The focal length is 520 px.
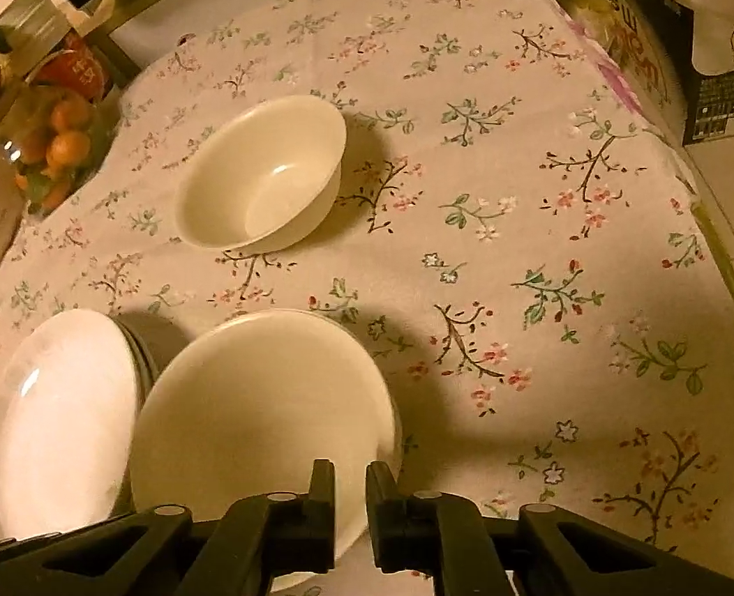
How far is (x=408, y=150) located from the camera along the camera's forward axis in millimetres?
309

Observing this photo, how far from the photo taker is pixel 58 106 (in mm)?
420

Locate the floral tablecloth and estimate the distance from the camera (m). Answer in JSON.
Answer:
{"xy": [535, 276], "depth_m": 0.245}

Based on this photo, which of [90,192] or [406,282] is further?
[90,192]

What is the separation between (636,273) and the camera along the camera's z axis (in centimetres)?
22.5

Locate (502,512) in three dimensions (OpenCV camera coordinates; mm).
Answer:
(58, 89, 200)

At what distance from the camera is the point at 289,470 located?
0.653 ft

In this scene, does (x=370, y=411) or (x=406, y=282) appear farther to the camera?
(x=406, y=282)

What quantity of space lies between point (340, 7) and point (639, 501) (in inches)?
17.73

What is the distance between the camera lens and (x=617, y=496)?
7.23 inches

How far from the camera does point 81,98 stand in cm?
43.6

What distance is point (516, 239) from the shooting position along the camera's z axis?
0.26 m

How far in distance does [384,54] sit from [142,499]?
1.120ft

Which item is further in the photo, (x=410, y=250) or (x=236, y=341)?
(x=410, y=250)

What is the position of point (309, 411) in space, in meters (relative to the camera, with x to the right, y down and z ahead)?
(-0.023, 0.044, 0.199)

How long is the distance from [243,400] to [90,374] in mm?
154

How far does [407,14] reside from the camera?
386 mm

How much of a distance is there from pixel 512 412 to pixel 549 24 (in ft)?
0.89
